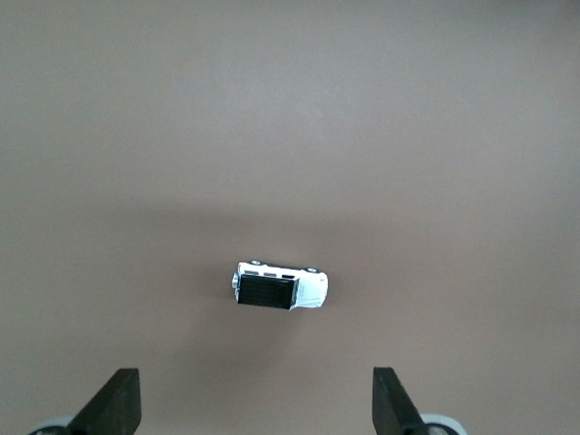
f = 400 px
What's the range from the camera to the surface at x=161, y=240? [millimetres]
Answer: 546 millimetres
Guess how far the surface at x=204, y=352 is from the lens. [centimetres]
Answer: 57.7 centimetres
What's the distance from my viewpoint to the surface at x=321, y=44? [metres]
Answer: 0.513 metres
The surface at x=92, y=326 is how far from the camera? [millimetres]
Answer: 561 millimetres
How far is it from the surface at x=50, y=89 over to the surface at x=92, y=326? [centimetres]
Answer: 32.9 centimetres
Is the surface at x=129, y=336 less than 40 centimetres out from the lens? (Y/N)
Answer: N
